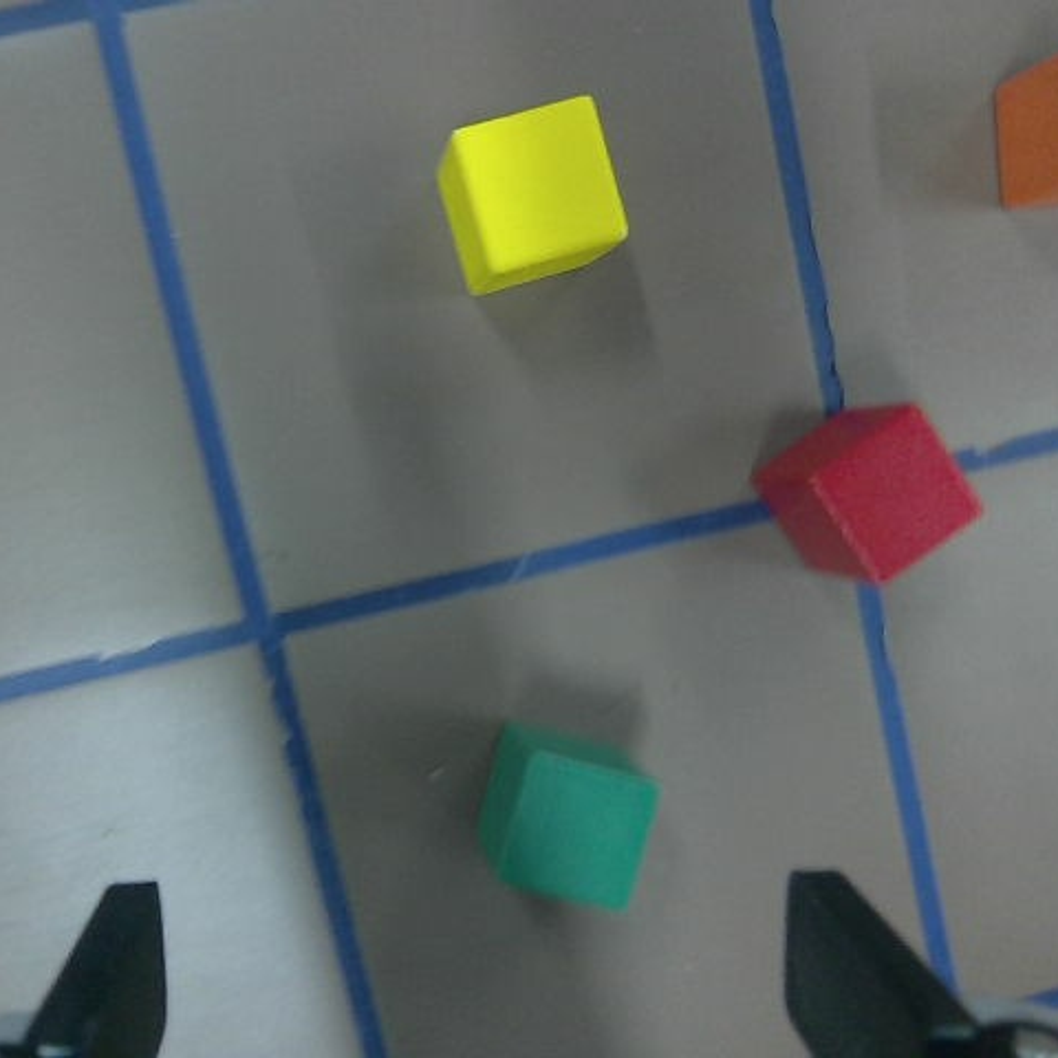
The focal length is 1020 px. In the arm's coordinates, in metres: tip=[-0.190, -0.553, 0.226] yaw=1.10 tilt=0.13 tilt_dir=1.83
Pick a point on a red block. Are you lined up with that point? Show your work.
Red block: at (869, 494)
Where the gripper would land: (365, 664)
Offset right in the picture ≈ 0.176 m
Offset up in the picture ≈ 0.062 m
Picture right, in the arm's axes = (cos(yaw), sin(yaw)) = (cos(1.10), sin(1.10)) = (0.454, 0.891)
Picture up, in the arm's axes = (-sin(yaw), cos(yaw)) = (-0.891, 0.454)
Move = offset right × picture right + offset up × picture up = 0.176 × (0.454, 0.891) + 0.062 × (-0.891, 0.454) = (0.025, 0.185) m
New position = tip + move = (-0.190, -0.553) + (0.025, 0.185) = (-0.165, -0.368) m
Length of the move = √(0.025² + 0.185²) = 0.187 m
Lined up (within 0.02 m)? 0.187 ≥ 0.02, so no
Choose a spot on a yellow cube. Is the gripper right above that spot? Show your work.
Yellow cube: at (530, 197)
Where the gripper would land: (365, 664)
Offset right in the picture ≈ 0.056 m
Offset up in the picture ≈ 0.164 m
Picture right, in the arm's axes = (cos(yaw), sin(yaw)) = (cos(1.10), sin(1.10)) = (0.454, 0.891)
Picture up, in the arm's axes = (-sin(yaw), cos(yaw)) = (-0.891, 0.454)
Move = offset right × picture right + offset up × picture up = 0.056 × (0.454, 0.891) + 0.164 × (-0.891, 0.454) = (-0.121, 0.124) m
New position = tip + move = (-0.190, -0.553) + (-0.121, 0.124) = (-0.311, -0.429) m
Length of the move = √((-0.121)² + 0.124²) = 0.173 m
Lined up (within 0.02 m)? 0.173 ≥ 0.02, so no
